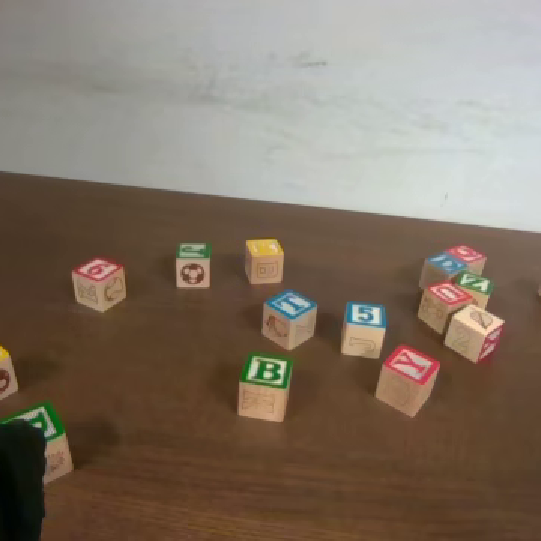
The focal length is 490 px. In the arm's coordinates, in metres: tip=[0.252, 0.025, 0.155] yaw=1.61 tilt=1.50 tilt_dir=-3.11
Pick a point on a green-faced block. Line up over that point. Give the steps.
Green-faced block: pixel (269, 367)
Going straight down, the gripper lands: below the picture
Error right in the picture ≈ 0.003 m
Error up in the picture ≈ 0.179 m
Picture right, in the arm's axes = (cos(yaw), sin(yaw)) = (cos(1.61), sin(1.61)) = (-0.039, 0.999)
Picture up, in the arm's axes = (-sin(yaw), cos(yaw)) = (-0.999, -0.039)
Move = error right × picture right + error up × picture up = 0.003 × (-0.039, 0.999) + 0.179 × (-0.999, -0.039) = (-0.179, -0.004) m
Target = tip + move = (0.252, 0.025) + (-0.179, -0.004) = (0.073, 0.021) m
Length of the move = √((-0.179)² + (-0.004)²) = 0.179 m
Lined up before moving (within 0.02 m)? 0.179 ≥ 0.02, so no
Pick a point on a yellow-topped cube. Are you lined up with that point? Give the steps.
Yellow-topped cube: pixel (265, 253)
Going straight down, the gripper lands: below the picture
Error right in the picture ≈ -0.006 m
Error up in the picture ≈ 0.330 m
Picture right, in the arm's axes = (cos(yaw), sin(yaw)) = (cos(1.61), sin(1.61)) = (-0.039, 0.999)
Picture up, in the arm's axes = (-sin(yaw), cos(yaw)) = (-0.999, -0.039)
Move = error right × picture right + error up × picture up = -0.006 × (-0.039, 0.999) + 0.330 × (-0.999, -0.039) = (-0.329, -0.019) m
Target = tip + move = (0.252, 0.025) + (-0.329, -0.019) = (-0.077, 0.006) m
Length of the move = √((-0.329)² + (-0.019)²) = 0.330 m
Lined up (within 0.02 m)? 0.330 ≥ 0.02, so no
